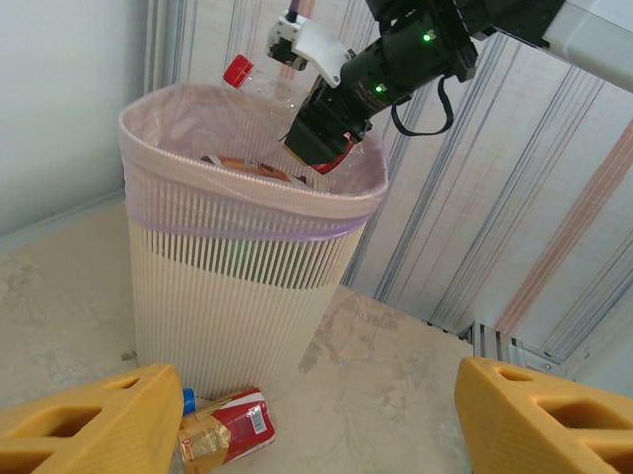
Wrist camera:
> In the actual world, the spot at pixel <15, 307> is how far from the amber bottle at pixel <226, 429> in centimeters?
33.3 cm.
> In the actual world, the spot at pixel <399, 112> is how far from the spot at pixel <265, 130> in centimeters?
24.5 cm.
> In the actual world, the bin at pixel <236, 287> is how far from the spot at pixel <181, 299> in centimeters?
6.0 cm.
